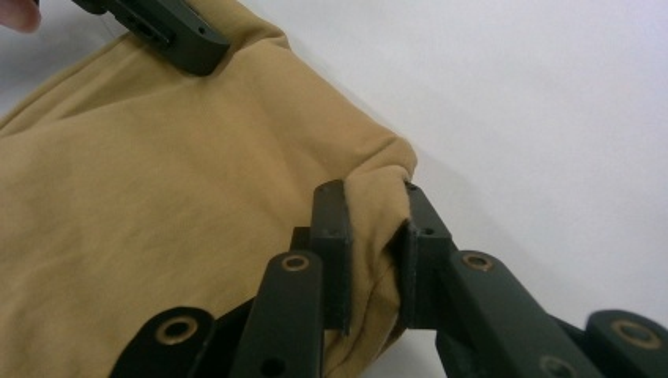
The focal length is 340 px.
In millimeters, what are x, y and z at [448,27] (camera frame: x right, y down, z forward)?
(59, -83, 177)

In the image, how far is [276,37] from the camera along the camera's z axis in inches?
6.23

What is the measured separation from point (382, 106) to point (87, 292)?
0.436 ft

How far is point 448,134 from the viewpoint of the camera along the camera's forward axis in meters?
0.150

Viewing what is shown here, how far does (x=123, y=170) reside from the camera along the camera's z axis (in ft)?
0.436

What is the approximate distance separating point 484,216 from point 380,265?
7.0cm

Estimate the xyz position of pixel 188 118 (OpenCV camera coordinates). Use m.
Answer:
(-0.064, -0.030, 0.150)

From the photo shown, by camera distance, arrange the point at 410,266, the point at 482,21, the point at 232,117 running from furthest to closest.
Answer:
1. the point at 482,21
2. the point at 232,117
3. the point at 410,266

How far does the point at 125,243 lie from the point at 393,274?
89mm

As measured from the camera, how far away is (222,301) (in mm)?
99

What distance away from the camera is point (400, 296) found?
79mm

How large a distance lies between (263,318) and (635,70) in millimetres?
193

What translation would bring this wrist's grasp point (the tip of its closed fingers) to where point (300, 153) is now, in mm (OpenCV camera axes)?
(-20, -18, 5)

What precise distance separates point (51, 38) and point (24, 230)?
5.95 inches

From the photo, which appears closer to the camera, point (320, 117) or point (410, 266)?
point (410, 266)

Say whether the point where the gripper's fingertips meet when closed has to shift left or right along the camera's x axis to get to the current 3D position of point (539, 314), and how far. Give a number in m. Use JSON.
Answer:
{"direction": "right", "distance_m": 0.023}

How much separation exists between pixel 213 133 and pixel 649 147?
0.582ft

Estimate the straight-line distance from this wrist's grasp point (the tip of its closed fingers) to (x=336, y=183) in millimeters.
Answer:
16

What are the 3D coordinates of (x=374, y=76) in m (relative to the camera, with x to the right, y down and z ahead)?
(0.020, -0.055, 0.168)

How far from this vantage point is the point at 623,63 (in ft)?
0.510

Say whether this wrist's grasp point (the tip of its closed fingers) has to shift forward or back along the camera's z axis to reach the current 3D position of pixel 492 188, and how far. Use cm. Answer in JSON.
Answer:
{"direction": "forward", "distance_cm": 2.5}

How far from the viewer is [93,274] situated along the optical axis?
10.7 cm

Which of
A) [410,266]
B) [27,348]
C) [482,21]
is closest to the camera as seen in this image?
[410,266]

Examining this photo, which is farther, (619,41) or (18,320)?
(619,41)

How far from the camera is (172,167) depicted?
133mm

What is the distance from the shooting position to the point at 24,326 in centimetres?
9.9
